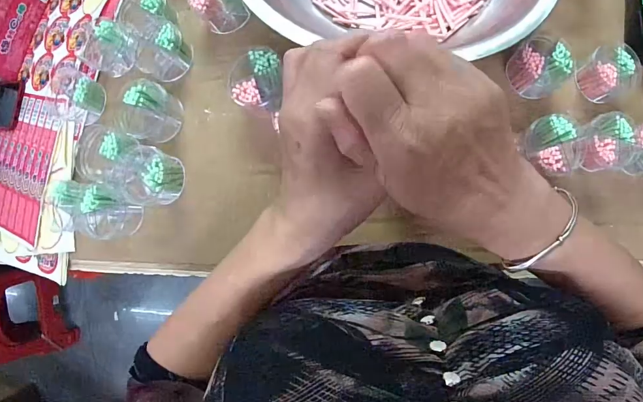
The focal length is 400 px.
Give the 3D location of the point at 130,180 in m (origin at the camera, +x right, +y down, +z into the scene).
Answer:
(-0.215, -0.025, 0.413)

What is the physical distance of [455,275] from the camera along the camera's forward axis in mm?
296

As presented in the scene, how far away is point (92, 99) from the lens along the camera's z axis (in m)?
0.470

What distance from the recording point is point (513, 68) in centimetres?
40.9

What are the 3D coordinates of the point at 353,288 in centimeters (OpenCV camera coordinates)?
(2.4, 6.6, 29.6)

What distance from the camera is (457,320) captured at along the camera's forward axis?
0.217 metres

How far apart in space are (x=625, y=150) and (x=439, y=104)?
0.325 meters

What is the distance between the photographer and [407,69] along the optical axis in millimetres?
167

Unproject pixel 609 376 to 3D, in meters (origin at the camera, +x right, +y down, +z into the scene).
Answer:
(0.147, 0.091, 0.153)

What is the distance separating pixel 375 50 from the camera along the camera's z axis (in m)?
0.168

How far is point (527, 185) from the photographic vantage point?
20.1 centimetres

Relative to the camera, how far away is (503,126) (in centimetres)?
18.5

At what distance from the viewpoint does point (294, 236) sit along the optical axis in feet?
0.794
